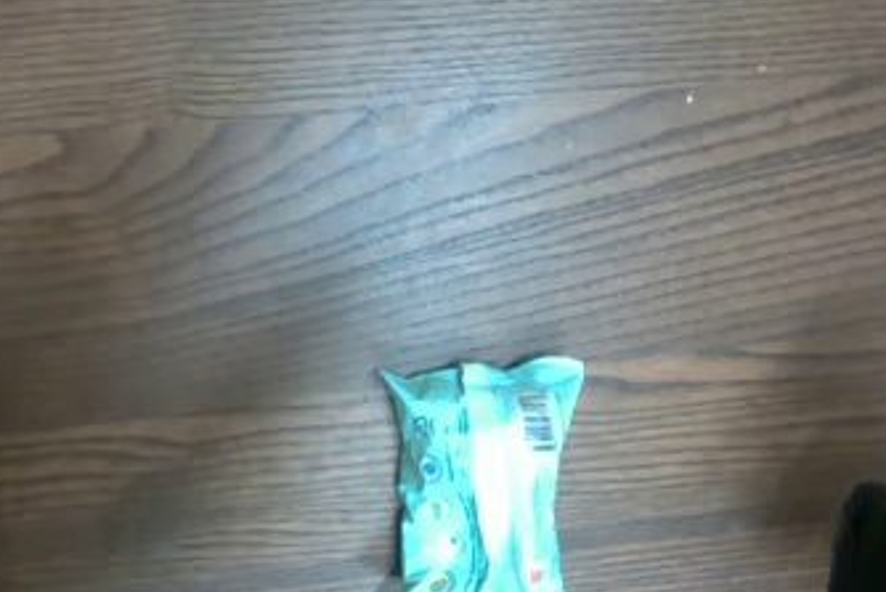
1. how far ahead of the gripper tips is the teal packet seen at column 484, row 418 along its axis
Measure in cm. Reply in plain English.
The remaining forward travel before the fingers are even with the teal packet seen at column 484, row 418 is 21.2 cm.
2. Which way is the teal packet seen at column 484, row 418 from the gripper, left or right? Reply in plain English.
From the hand's current position, the teal packet seen at column 484, row 418 is to the right.
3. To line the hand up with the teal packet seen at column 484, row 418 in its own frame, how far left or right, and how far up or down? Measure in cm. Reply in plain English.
The alignment correction needed for the teal packet seen at column 484, row 418 in the gripper's own frame is 4.8 cm right and 15.4 cm down.
